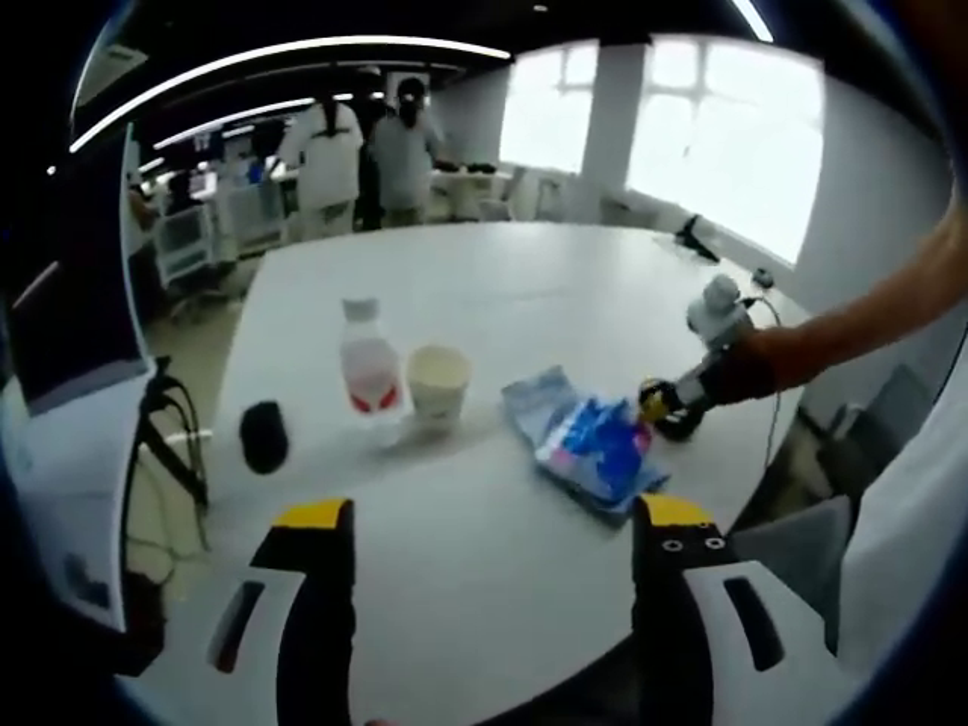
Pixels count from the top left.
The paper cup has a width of 2.3 in.
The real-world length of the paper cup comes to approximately 3.7 in.
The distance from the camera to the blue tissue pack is 13.3 in.
